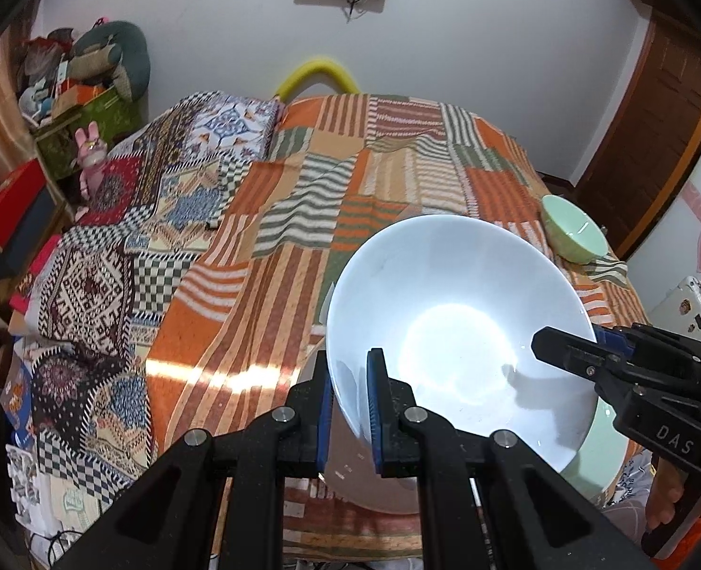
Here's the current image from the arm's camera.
1. Who's farther from the camera here, the surface at column 487, row 79 or the big white bowl at column 454, row 329? Answer in a sentence.
The surface at column 487, row 79 is further.
2. Who's farther from the camera here, the surface at column 240, row 68 or the bed at column 283, row 272? Answer in a sentence.
The surface at column 240, row 68 is further.
3. Who's farther from the camera here, the surface at column 132, row 248 or the surface at column 275, row 102? Answer in a sentence.
The surface at column 275, row 102 is further.
4. Who's farther from the camera here, the surface at column 598, row 252 or the surface at column 261, row 429? Answer in a sentence.
The surface at column 598, row 252 is further.
5. what depth is the surface at column 206, row 148 at
Tell me briefly.
Estimated at 51.8 cm.
6. distance from the big white bowl at column 454, row 329 to the bed at column 283, row 272? Tell me briefly.
Straight line: 20.8 cm.
